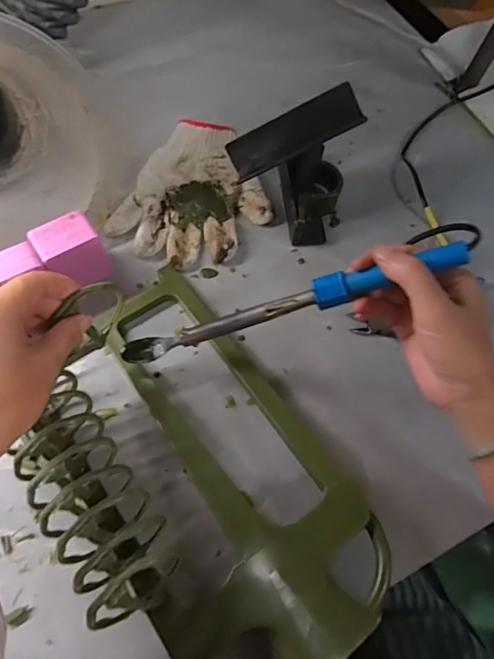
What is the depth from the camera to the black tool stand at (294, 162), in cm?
49.7
